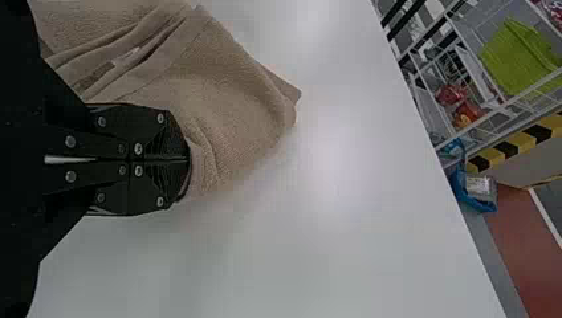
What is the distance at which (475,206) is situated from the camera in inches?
73.59

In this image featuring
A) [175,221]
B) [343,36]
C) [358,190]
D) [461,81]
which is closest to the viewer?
[175,221]

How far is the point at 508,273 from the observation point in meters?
1.77

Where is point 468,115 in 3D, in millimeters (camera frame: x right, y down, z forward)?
(981, -224, 1530)

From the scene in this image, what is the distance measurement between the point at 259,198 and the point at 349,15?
48.5cm

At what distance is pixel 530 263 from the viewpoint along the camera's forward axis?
6.364ft

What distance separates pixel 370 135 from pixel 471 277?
0.713ft

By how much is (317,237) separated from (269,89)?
0.16 meters

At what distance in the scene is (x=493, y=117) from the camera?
1.72 meters

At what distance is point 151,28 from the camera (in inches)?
11.09

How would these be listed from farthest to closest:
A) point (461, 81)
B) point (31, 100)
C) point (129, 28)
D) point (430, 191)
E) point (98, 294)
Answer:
point (461, 81), point (430, 191), point (129, 28), point (98, 294), point (31, 100)

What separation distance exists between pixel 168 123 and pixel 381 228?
0.844 ft

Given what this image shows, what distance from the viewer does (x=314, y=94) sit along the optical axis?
40.0 cm

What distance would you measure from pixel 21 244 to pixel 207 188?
151 millimetres

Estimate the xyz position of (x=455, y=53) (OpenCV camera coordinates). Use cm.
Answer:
(118.3, -72.5, 198.6)

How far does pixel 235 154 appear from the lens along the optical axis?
0.855ft

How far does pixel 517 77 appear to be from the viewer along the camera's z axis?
1297 mm

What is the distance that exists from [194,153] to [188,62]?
0.11 metres

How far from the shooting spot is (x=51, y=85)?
0.11m

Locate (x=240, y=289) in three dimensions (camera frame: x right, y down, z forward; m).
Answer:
(-0.036, 0.105, 0.228)

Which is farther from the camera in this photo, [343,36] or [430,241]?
[343,36]

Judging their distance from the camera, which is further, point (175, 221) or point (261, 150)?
point (261, 150)

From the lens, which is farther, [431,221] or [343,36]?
[343,36]
